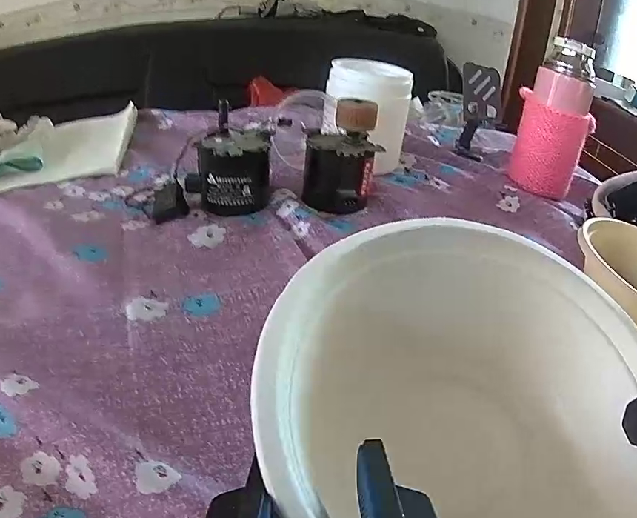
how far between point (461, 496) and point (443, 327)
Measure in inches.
~2.5 inches

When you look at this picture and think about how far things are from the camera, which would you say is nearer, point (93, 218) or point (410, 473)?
Point (410, 473)

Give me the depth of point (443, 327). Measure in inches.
~6.4 inches

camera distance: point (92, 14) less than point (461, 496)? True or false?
False

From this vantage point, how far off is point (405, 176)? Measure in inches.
~18.1 inches

